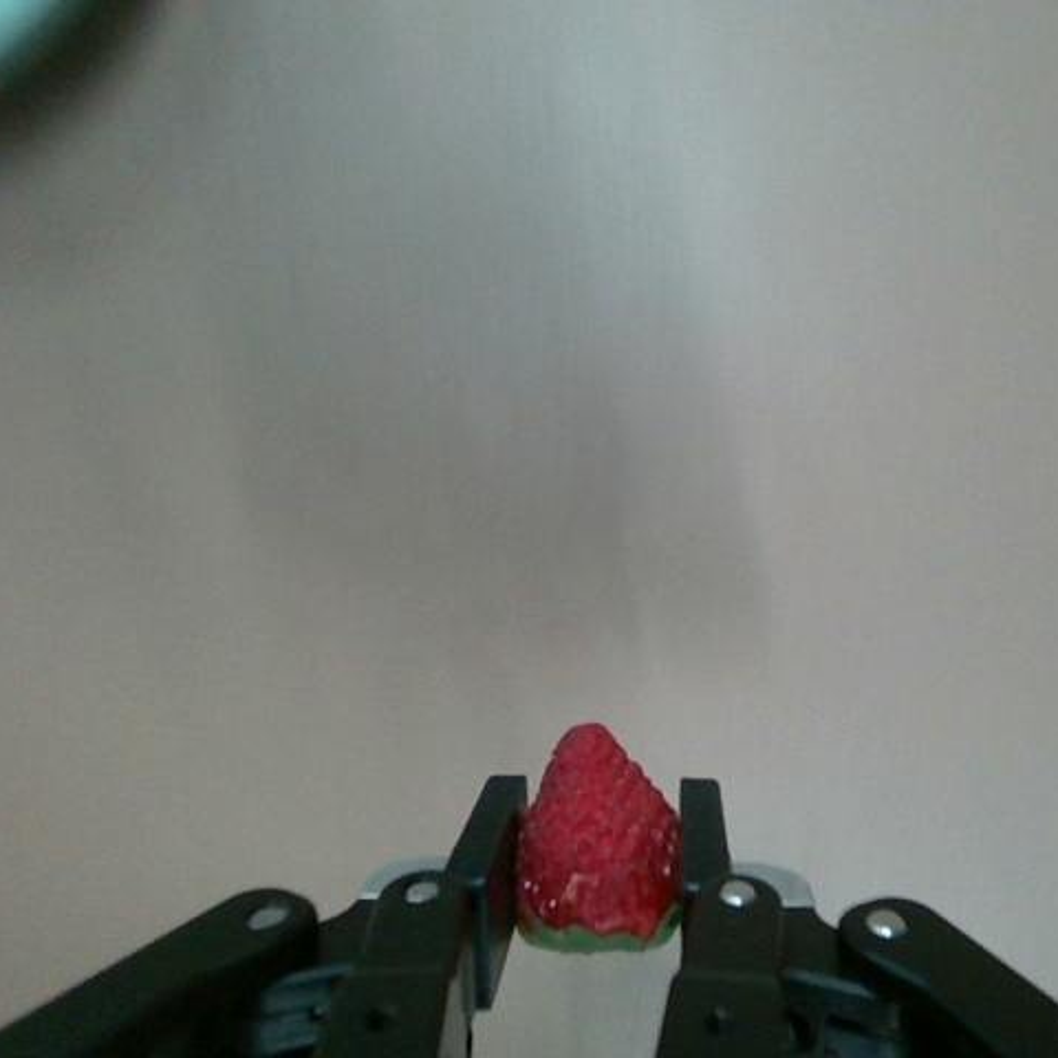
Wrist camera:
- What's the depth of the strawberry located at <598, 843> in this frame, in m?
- Measured from the camera, the strawberry located at <598, 843> is 0.13 m away.
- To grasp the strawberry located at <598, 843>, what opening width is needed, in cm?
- The true width of the strawberry located at <598, 843> is 3 cm.
